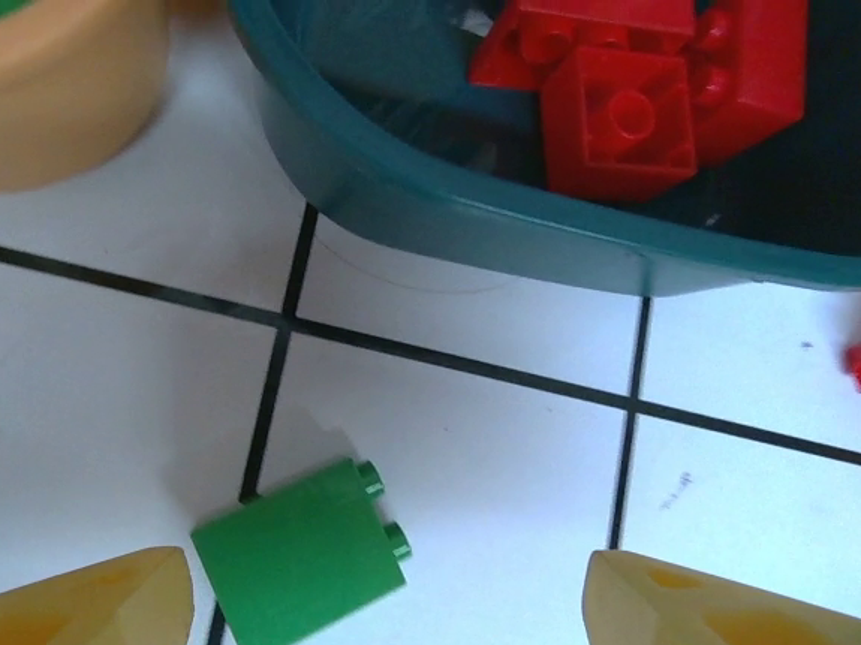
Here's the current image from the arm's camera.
0.09 metres of clearance, enough for the green brick?
A: Yes
B: No
A

Is the green brick or the tabletop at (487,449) the nearer one?
A: the tabletop
B: the green brick
B

